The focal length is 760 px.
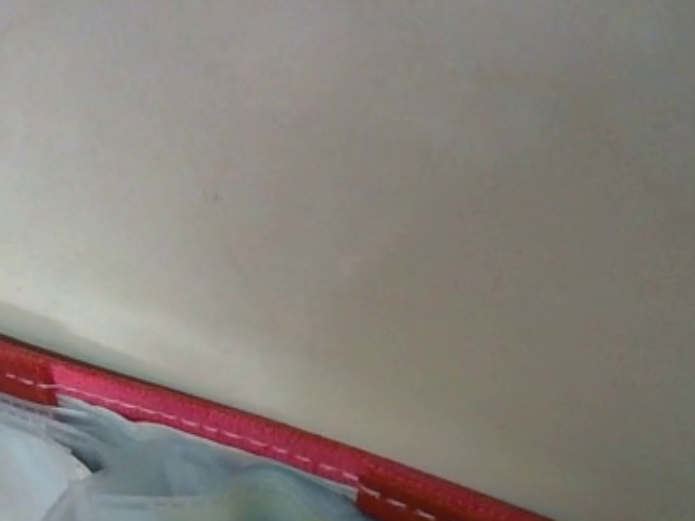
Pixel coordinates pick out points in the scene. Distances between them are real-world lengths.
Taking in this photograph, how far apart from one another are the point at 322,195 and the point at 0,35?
39mm

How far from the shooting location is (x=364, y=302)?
7.0cm

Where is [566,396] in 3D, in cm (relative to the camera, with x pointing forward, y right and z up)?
(6.5, 1.8, -1.2)

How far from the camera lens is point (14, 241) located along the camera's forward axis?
90mm

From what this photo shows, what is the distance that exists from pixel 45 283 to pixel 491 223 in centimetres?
5.7

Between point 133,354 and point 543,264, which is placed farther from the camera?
point 133,354

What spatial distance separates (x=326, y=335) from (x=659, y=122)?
0.035m

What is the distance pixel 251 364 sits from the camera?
80 mm

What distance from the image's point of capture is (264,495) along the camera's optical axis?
8.3 cm

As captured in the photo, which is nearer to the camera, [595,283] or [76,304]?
[595,283]

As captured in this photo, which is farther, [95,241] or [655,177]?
[95,241]

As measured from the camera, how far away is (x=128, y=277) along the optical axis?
83mm

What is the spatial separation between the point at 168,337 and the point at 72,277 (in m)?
0.015

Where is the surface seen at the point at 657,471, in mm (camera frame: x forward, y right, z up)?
(64, 25, -18)

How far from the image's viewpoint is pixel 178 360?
8.5 cm

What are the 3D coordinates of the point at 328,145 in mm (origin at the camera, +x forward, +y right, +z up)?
(65, -2, 10)

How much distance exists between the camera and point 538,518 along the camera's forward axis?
0.071m

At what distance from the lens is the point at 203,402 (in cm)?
8.5

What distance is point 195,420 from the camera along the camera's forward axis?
8.4 centimetres

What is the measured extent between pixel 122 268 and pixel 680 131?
56mm
